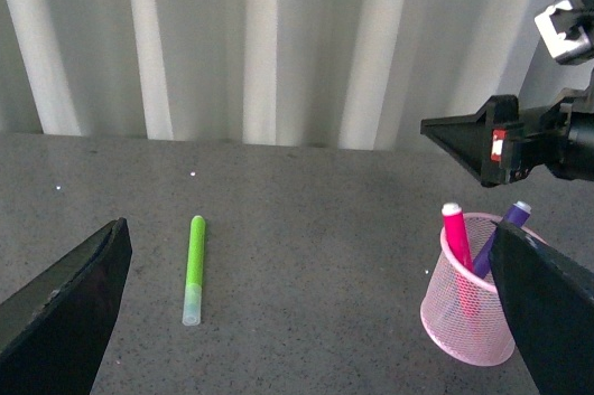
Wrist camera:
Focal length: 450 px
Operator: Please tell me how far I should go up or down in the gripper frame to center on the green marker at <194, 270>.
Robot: 26.0 cm down.
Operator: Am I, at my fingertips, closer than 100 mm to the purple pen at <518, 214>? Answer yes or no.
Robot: No.
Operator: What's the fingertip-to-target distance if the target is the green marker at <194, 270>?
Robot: Approximately 36.6 cm.
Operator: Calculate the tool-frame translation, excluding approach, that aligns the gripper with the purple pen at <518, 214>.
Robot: 19.1 cm right, 15.3 cm down.
